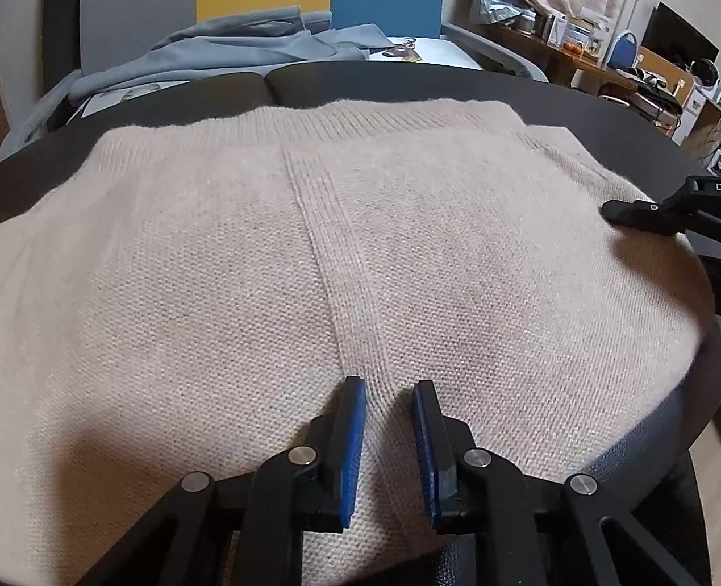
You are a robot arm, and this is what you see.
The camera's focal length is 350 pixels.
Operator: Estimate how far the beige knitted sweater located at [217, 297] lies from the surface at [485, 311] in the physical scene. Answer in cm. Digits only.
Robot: 10.3
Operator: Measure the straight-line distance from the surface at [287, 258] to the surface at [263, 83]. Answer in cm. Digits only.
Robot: 33.3
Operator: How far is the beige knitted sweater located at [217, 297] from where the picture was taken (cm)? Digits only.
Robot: 12.2
